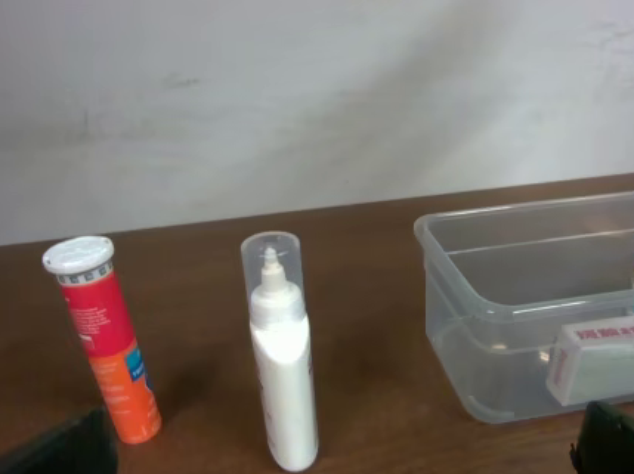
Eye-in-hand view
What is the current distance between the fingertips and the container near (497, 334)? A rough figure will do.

Straight-line range from the fingertips to the container: 19 cm.

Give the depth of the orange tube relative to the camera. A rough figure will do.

Along the camera's viewing axis, the orange tube is 27 cm out.

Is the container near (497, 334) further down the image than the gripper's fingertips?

No.

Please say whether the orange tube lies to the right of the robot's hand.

no

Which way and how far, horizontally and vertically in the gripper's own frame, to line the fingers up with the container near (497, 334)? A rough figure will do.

To center the container near (497, 334) on the tool axis, the gripper moves 8 cm right and 8 cm down.

